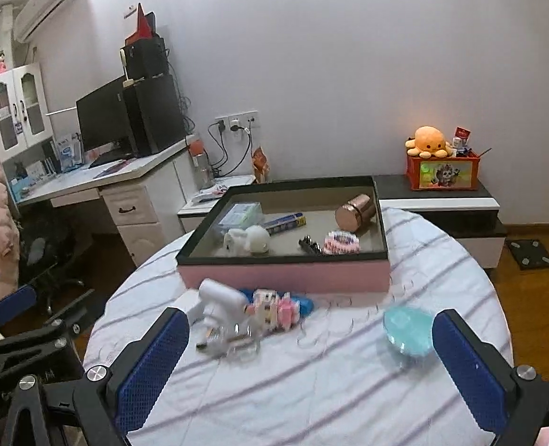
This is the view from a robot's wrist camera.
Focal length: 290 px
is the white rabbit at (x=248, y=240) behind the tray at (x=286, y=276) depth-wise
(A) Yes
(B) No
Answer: A
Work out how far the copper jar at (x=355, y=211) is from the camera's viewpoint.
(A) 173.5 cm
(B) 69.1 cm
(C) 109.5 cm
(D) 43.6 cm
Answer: D
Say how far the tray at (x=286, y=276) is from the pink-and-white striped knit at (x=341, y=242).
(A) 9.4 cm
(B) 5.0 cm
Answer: A
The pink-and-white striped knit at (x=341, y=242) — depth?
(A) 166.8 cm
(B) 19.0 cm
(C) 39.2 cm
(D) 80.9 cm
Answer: C
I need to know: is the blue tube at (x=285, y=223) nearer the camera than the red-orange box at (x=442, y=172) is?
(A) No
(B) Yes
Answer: B
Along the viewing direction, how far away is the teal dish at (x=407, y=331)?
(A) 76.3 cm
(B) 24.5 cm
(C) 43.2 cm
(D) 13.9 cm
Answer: B
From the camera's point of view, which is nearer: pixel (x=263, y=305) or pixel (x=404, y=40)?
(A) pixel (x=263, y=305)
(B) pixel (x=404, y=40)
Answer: A
